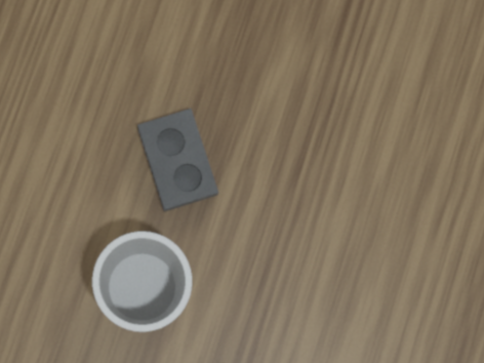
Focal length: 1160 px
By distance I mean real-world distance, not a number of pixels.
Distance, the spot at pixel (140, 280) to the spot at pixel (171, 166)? 4 in
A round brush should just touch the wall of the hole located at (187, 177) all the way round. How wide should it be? 1 in
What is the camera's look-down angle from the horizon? 80 deg
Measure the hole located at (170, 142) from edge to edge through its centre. 1 in
